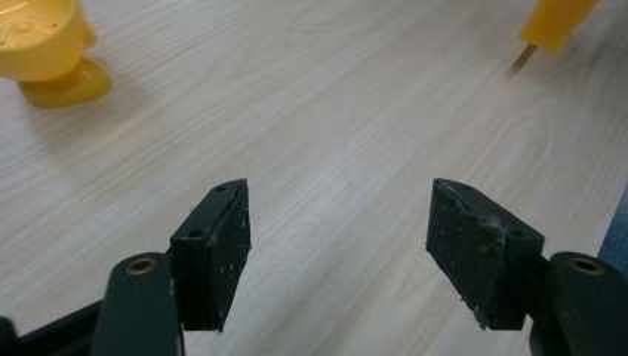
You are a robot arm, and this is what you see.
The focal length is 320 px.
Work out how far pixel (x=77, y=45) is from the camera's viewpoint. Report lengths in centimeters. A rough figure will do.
19
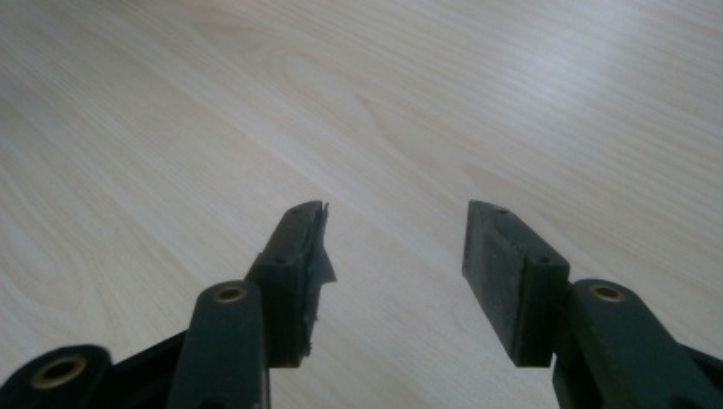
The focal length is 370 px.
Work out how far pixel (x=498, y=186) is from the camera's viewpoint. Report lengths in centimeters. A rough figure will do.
21
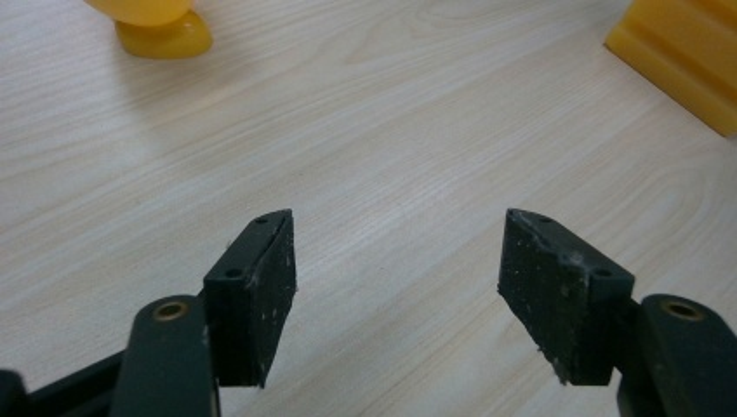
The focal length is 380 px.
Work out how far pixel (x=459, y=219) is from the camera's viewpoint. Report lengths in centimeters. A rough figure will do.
19
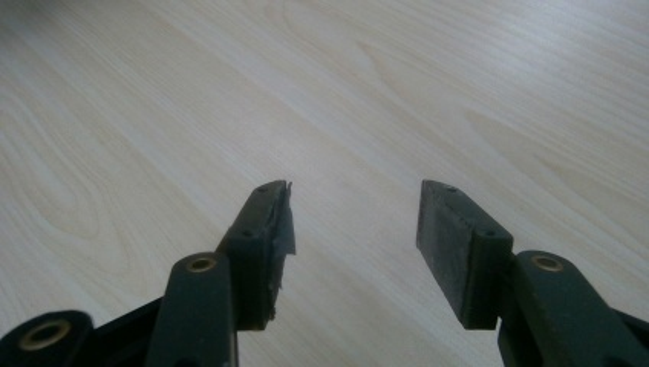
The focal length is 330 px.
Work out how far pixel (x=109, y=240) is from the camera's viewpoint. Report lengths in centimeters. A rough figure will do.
18
